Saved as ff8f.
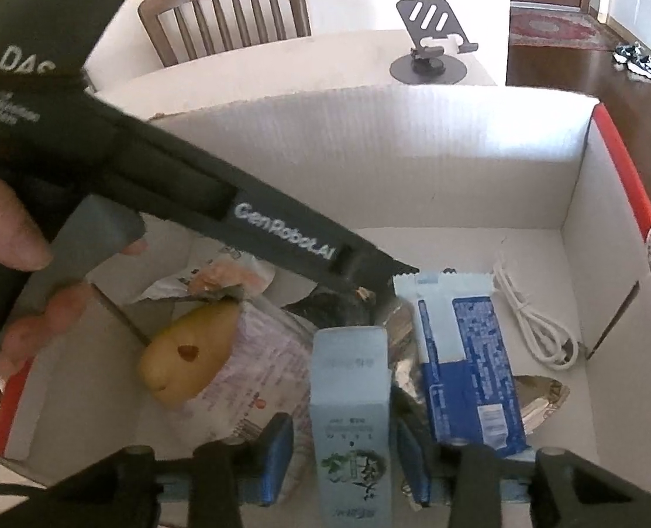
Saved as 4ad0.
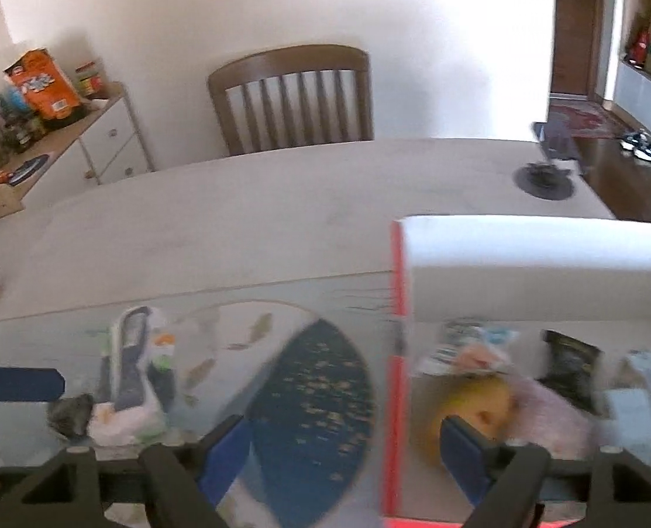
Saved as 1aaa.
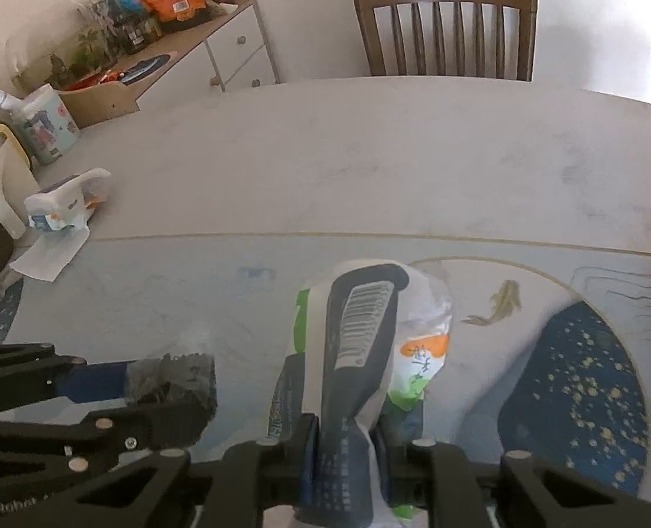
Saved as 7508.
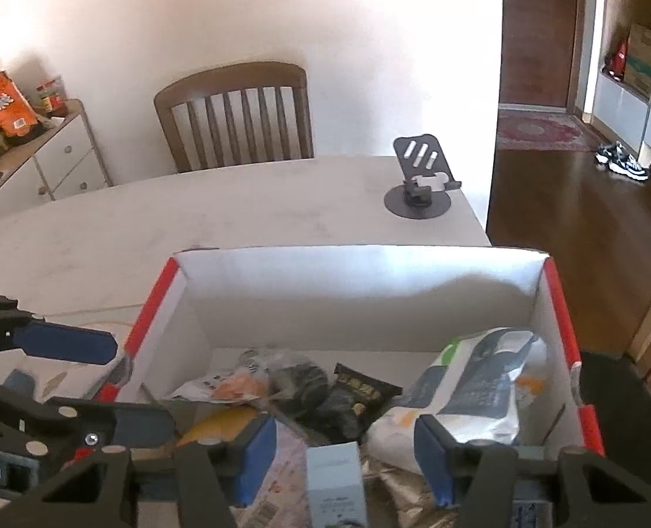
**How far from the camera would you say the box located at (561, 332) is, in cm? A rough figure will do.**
23 cm

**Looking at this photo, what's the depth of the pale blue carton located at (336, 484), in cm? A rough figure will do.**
21 cm

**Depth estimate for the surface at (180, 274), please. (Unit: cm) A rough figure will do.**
33 cm

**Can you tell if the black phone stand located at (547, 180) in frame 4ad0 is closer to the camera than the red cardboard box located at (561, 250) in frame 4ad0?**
No

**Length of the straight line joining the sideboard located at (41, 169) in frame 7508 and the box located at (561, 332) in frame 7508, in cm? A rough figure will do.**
126 cm

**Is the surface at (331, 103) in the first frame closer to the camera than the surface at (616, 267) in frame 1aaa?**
Yes

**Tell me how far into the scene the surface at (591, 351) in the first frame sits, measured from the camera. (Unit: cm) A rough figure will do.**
21 cm

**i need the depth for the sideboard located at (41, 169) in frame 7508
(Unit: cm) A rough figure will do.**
101 cm

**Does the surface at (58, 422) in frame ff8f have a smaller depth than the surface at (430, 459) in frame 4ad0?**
Yes

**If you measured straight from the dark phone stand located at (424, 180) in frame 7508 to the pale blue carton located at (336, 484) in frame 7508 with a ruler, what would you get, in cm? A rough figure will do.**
36 cm

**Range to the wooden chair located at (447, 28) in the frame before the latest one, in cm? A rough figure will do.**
100 cm

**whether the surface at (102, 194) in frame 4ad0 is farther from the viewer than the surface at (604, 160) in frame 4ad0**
No

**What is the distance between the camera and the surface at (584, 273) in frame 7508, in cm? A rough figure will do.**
145 cm

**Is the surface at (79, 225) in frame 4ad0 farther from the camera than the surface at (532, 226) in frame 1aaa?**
Yes

